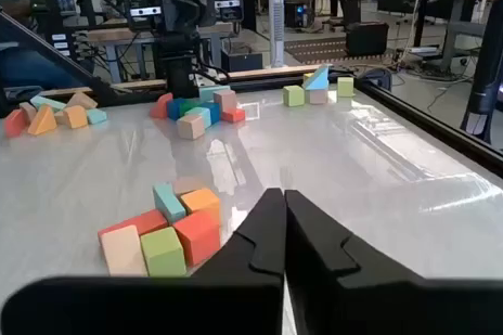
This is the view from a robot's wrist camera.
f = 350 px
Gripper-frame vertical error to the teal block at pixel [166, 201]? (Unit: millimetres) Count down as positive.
115
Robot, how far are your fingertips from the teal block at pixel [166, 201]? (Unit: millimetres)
258
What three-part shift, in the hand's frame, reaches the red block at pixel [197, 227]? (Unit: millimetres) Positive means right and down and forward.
[-55, 130, 190]
